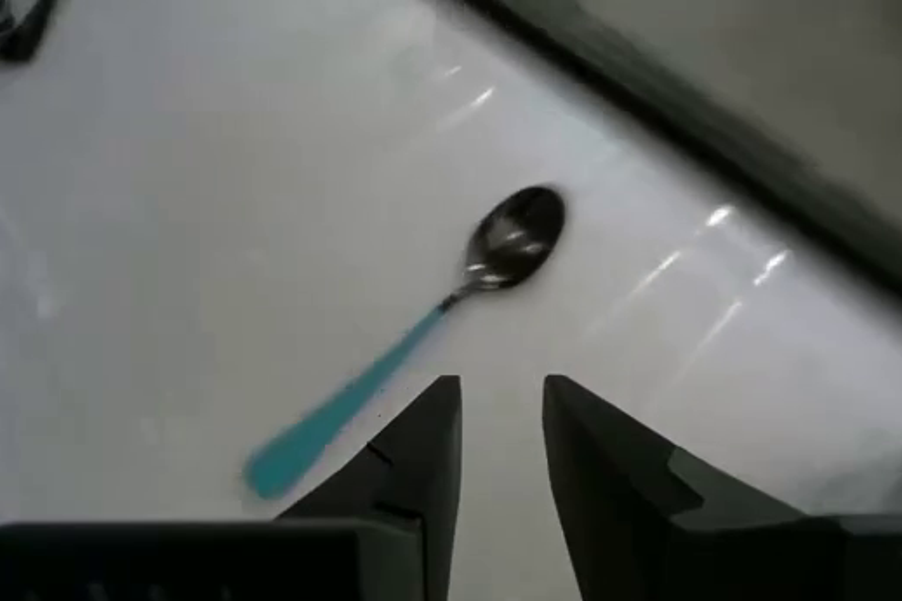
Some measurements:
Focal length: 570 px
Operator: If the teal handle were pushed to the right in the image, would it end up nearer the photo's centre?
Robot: yes
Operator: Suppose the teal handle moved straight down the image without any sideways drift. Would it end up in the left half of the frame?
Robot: yes
